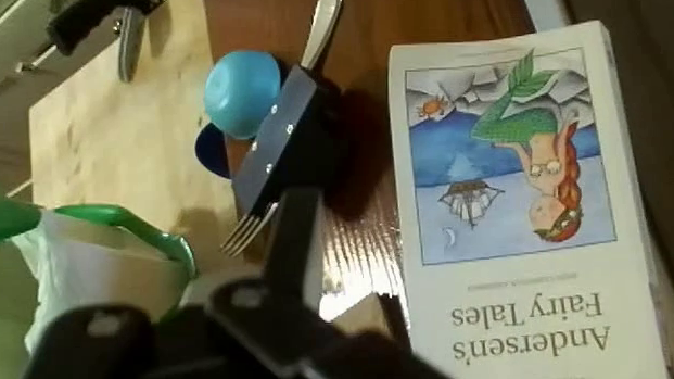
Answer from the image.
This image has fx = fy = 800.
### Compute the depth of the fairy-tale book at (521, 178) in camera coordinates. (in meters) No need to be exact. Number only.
0.44

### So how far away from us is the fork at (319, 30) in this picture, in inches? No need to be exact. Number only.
24

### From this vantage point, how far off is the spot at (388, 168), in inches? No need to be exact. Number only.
22

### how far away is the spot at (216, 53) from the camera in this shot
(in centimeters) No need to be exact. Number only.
72

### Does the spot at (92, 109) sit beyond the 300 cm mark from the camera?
No.

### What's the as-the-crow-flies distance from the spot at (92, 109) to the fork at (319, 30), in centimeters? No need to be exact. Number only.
64

